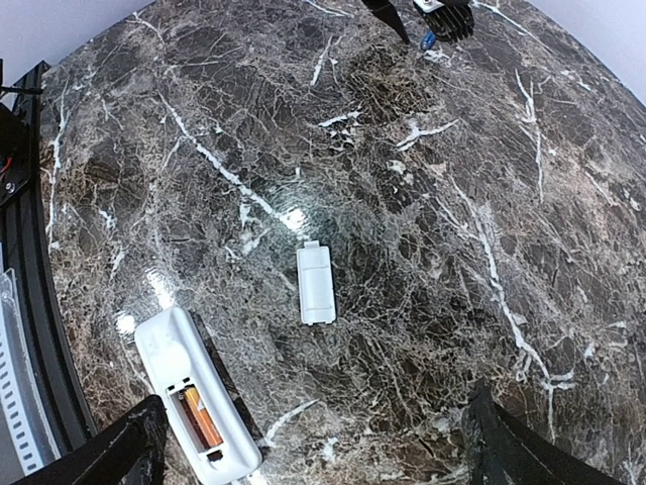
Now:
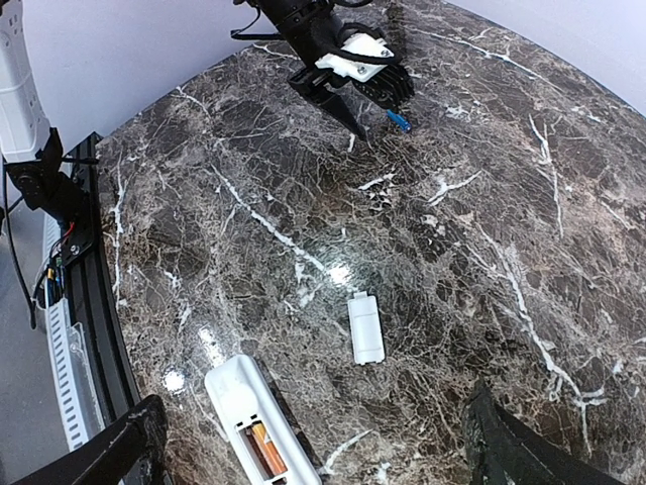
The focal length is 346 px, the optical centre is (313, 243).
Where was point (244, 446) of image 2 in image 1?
[176, 412]
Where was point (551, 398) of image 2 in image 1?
[518, 378]
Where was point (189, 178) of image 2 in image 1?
[134, 107]
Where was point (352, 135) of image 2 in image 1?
[317, 68]
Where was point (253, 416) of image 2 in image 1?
[186, 379]
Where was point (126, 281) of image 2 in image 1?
[60, 221]
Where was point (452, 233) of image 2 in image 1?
[421, 183]
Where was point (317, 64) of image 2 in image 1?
out of view
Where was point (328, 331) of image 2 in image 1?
[273, 284]
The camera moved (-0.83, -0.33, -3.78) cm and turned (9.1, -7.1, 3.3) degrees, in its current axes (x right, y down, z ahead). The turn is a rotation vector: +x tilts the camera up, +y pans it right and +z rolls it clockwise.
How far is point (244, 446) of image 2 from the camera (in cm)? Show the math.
In image 1: (176, 412)
Lens distortion: too large to triangulate
Depth ≈ 23.2 cm
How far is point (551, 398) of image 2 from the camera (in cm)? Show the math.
In image 1: (518, 378)
Lens distortion: too large to triangulate
Depth ≈ 20.9 cm
